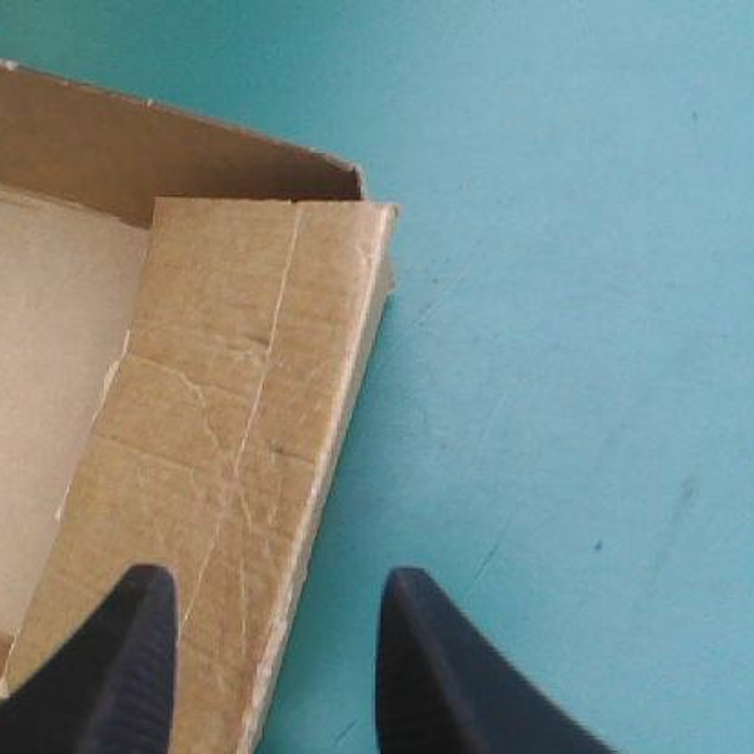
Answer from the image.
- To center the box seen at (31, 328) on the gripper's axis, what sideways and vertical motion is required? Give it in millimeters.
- left by 96 millimeters, then down by 30 millimeters
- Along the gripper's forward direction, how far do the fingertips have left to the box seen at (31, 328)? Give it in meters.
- 0.246 meters
